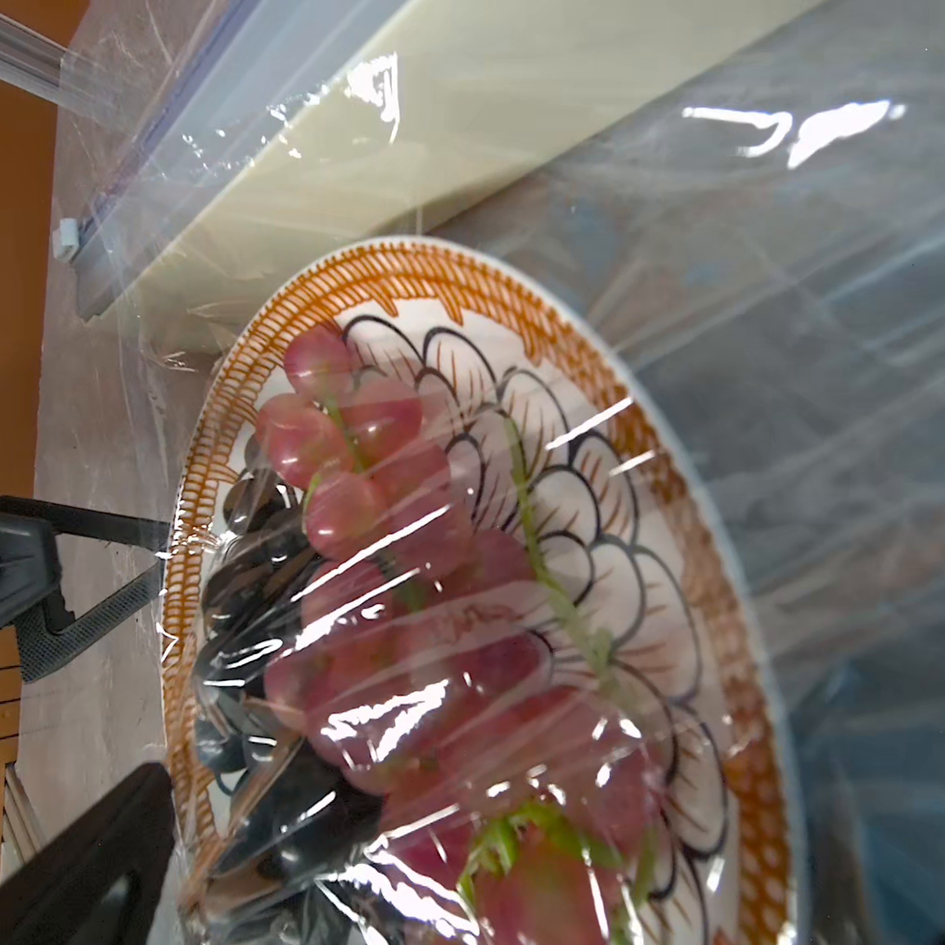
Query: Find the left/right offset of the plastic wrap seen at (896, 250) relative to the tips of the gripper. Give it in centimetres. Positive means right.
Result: 7.6
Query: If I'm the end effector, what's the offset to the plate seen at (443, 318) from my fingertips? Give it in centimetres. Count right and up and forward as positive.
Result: (0.0, 6.2, 6.8)
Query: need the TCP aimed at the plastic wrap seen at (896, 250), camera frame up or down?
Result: up
